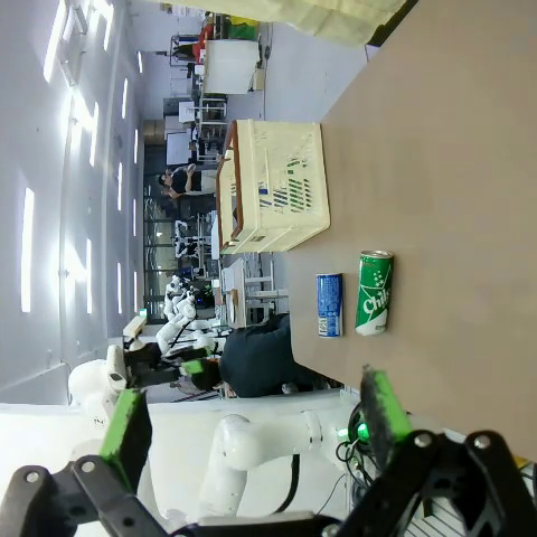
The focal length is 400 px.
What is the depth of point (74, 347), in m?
3.783
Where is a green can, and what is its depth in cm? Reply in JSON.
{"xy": [375, 263], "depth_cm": 60.8}
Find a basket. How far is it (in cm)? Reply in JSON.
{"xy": [273, 204], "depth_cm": 84.8}
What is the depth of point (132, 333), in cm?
80.9
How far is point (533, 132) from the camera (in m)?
0.320
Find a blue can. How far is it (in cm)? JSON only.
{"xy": [330, 284], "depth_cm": 81.1}
